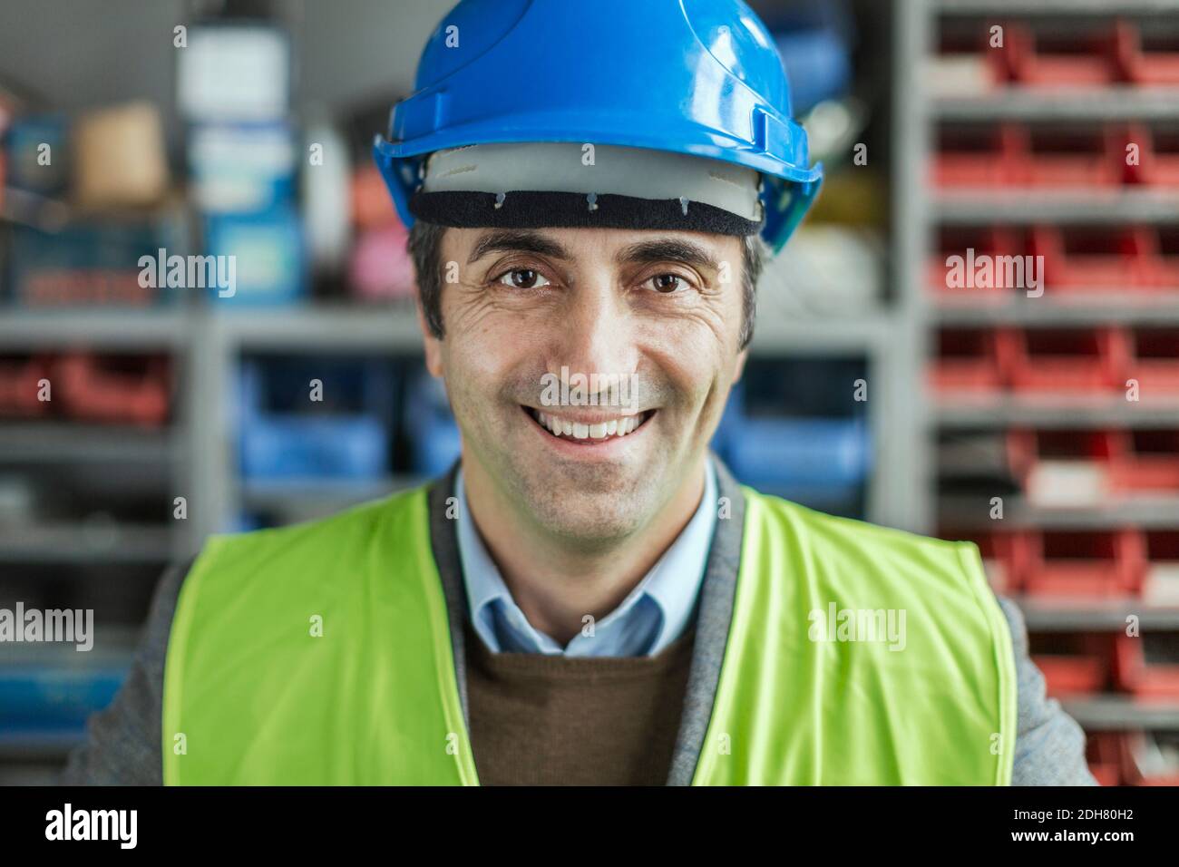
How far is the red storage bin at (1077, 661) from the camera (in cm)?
257.2
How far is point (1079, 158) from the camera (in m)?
2.54
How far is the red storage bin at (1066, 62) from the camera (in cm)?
252.5
